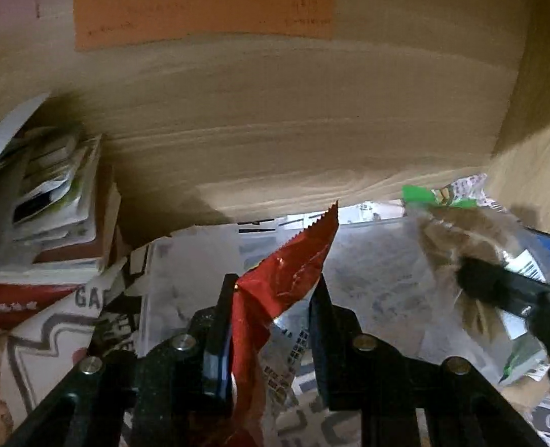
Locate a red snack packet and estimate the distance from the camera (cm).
276,283, 10.2 centimetres
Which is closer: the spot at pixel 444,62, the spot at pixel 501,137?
spot at pixel 444,62
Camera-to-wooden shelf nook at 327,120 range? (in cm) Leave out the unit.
28.3
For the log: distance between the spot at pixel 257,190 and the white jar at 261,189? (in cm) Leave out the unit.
Not in frame
